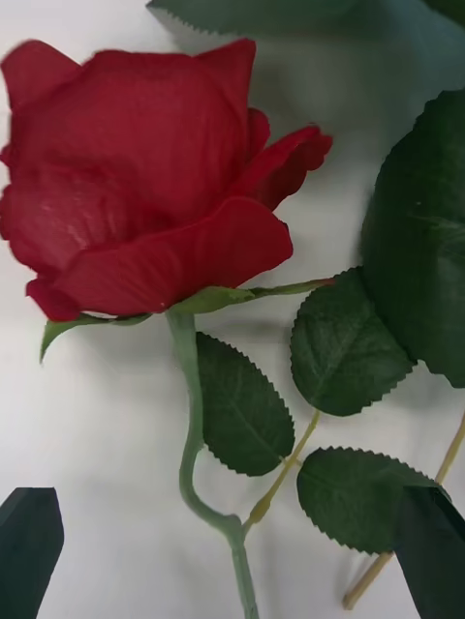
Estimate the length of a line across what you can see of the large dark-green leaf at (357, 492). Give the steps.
Real size: about 3.1 cm
Edges: (330, 537), (380, 455)
Apparent size = sqrt((380 - 330)^2 + (537 - 455)^2) = 96 px
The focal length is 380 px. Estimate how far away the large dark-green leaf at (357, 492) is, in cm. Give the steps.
Distance from the camera = focal length * real size / apparent size = 380 * 3.1 / 96 = 12.3 cm
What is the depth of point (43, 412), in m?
0.142
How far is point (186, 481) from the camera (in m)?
0.121
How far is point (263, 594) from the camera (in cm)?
16.5
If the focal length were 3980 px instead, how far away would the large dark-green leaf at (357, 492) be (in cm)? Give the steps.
Distance from the camera = focal length * real size / apparent size = 3980 * 3.1 / 96 = 128.5 cm
